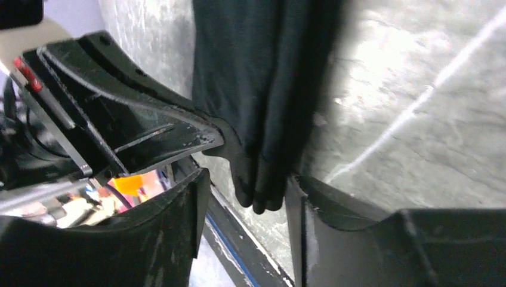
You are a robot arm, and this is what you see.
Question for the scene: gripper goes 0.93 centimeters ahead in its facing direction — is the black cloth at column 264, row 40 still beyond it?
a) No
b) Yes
b) Yes
